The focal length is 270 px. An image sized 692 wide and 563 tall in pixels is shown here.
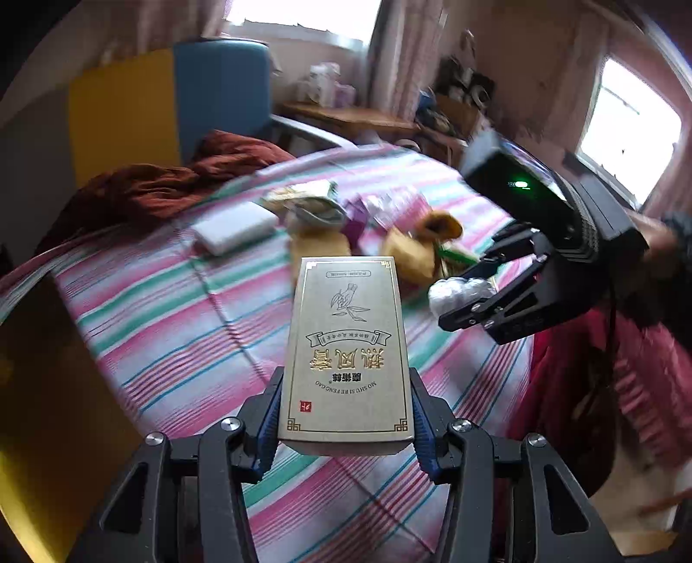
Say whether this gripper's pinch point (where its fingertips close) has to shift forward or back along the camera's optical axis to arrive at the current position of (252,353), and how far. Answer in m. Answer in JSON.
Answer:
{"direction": "forward", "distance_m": 0.073}

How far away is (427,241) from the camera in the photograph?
31.4cm

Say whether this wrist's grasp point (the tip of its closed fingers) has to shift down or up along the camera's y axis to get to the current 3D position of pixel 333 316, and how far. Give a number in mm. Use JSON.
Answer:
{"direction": "up", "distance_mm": 29}

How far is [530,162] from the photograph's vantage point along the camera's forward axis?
85mm

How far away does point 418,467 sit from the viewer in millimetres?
162

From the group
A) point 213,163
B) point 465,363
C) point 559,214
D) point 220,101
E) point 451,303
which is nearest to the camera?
point 559,214

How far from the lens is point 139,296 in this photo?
21.3cm

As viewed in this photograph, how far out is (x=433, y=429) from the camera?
7.6cm

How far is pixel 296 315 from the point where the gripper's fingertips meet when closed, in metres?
0.04

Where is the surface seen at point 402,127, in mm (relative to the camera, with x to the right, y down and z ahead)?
(262, -799, 996)

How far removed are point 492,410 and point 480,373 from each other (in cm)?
4.0

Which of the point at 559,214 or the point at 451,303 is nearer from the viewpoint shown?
the point at 559,214

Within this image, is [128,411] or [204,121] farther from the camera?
[204,121]

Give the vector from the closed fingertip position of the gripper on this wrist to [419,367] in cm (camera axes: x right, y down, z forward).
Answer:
(6.7, 2.1, 9.3)

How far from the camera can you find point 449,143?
1.43m

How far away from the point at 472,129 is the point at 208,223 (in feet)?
7.13

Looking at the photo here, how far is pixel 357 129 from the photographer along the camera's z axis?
86.2 cm

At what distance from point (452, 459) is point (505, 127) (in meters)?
2.99

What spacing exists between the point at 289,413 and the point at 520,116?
3.00m

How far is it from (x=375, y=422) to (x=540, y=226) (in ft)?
0.39

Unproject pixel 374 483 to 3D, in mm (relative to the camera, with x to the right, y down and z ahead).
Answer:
(21, 123, 151)

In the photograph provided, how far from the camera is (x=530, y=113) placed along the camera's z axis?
1580 mm

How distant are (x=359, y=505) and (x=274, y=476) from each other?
0.06 meters

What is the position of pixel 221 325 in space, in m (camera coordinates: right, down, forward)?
(-0.107, 0.019, 0.214)

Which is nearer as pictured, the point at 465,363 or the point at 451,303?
the point at 451,303

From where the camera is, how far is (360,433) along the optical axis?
8.5cm

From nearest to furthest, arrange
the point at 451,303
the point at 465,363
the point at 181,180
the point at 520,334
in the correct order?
the point at 520,334
the point at 451,303
the point at 465,363
the point at 181,180
